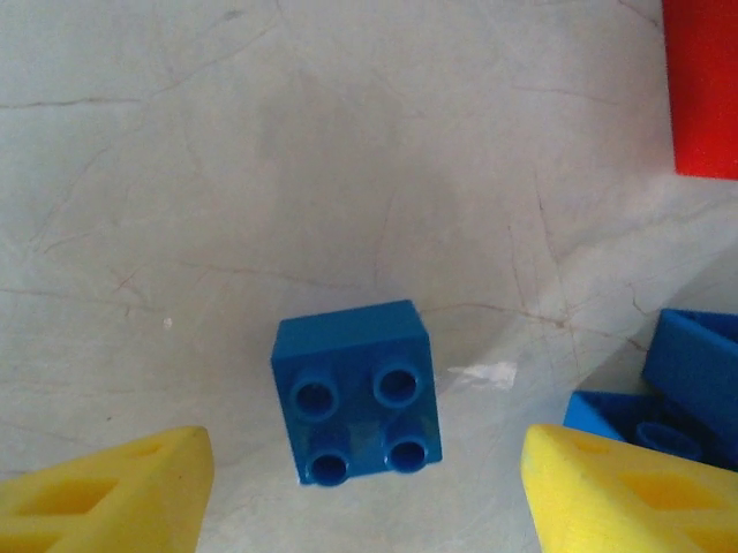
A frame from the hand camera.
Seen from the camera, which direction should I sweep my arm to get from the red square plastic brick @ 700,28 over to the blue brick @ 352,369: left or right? left
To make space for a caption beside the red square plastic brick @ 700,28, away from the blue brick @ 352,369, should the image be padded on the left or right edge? right
